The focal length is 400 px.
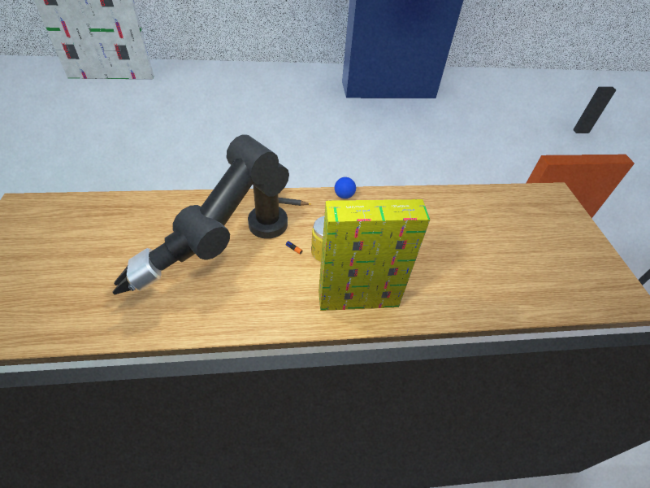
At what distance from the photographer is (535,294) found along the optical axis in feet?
3.423

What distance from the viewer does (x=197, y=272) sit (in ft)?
3.372

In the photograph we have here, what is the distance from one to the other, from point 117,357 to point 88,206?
50.1 centimetres

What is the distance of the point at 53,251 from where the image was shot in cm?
104.5

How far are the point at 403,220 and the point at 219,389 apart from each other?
432 mm

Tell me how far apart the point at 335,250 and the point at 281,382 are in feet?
1.026

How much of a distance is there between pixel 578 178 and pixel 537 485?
1.242m

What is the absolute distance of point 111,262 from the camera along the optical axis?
3.388 ft

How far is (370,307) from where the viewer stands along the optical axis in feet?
3.218

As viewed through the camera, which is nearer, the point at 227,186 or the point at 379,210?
the point at 379,210

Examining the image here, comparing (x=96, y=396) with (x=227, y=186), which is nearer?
(x=96, y=396)

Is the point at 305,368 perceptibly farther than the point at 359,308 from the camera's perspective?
No

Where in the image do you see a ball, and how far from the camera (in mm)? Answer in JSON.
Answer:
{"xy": [344, 188], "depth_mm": 1196}

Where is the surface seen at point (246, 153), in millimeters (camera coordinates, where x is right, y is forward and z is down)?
(-177, 908, -205)

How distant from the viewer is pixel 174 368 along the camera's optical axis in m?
0.527

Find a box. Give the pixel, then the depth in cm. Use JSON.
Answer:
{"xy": [369, 252], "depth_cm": 82.1}

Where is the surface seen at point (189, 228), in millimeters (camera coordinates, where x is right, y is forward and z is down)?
(-281, 833, -33)

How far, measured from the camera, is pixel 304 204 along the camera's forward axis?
1206 mm

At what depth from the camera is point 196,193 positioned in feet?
4.009
